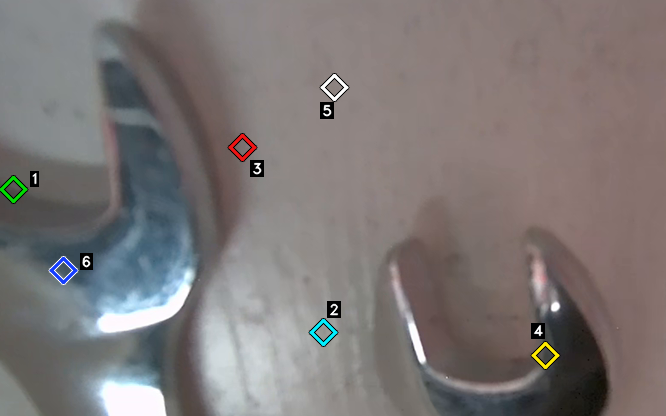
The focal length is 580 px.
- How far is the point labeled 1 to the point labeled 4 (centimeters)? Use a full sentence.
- From the point labeled 1 to the point labeled 4 it is 6 cm.
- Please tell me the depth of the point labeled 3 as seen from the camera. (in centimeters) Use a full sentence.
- The camera's distance to the point labeled 3 comes out to 7 cm.
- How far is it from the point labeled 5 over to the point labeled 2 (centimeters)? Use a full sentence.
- The point labeled 5 and the point labeled 2 sit about 3 cm from each other.
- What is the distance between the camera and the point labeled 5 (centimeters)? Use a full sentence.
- The z-distance from the camera to the point labeled 5 is 7 cm.
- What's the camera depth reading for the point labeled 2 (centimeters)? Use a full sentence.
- The camera depth at the point labeled 2 is 8 cm.
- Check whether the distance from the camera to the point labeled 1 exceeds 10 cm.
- No.
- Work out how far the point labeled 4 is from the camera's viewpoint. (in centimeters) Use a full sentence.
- The camera is separated from the point labeled 4 by 7 cm.
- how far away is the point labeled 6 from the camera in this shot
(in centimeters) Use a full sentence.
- The distance from the camera to the point labeled 6 is 8 cm.
